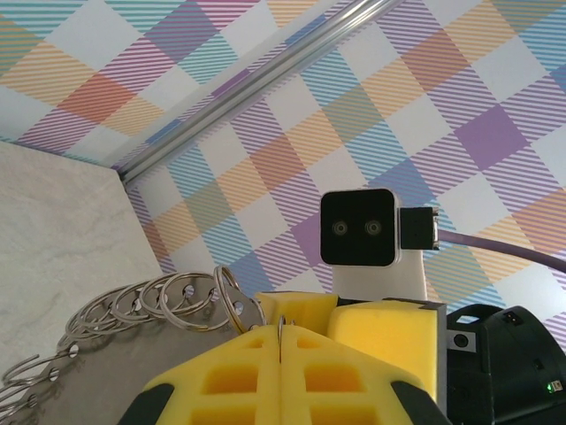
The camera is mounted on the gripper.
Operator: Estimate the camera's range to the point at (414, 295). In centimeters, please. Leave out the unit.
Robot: 17.1
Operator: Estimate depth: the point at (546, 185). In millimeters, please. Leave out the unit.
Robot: 585
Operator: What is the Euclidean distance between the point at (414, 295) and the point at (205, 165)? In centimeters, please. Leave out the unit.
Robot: 64.5
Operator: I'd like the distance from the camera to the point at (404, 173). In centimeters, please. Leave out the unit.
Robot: 64.8
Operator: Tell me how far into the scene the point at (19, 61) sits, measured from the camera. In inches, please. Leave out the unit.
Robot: 17.0
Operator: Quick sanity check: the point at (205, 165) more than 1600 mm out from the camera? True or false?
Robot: false
